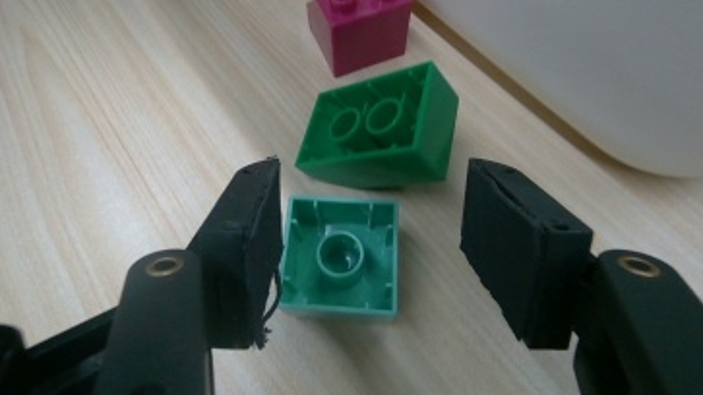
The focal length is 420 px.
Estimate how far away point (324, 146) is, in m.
0.146
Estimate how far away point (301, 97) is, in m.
0.167
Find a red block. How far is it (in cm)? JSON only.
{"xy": [361, 14], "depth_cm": 14.7}
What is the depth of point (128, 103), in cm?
17.0
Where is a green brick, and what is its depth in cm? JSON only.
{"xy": [378, 138], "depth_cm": 13.0}
